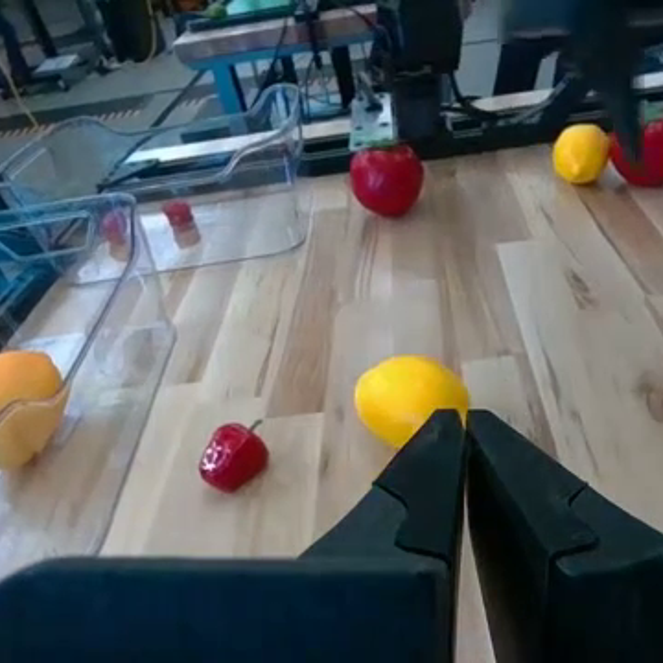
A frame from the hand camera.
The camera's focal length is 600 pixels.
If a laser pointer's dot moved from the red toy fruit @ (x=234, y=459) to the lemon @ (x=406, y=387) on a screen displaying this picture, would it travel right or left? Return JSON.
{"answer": "right"}

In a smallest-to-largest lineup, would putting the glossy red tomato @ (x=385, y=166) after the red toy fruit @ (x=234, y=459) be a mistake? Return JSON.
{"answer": "no"}

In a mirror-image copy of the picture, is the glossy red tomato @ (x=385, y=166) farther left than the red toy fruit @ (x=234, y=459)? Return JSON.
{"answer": "yes"}

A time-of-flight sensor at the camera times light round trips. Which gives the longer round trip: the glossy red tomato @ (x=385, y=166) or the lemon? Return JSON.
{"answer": "the glossy red tomato"}

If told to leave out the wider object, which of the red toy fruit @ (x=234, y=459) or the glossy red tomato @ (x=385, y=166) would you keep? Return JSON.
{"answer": "the red toy fruit"}

